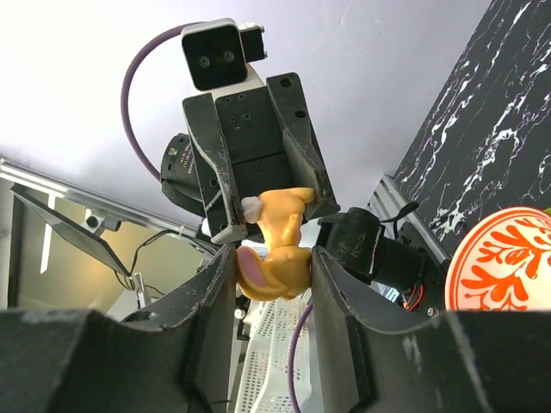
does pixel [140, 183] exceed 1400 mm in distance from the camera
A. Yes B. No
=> B
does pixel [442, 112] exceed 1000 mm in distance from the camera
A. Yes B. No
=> B
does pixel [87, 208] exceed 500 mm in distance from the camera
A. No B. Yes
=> B
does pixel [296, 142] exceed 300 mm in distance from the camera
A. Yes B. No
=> B
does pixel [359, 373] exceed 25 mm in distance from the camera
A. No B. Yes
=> B
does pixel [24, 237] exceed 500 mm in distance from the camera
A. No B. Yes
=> B
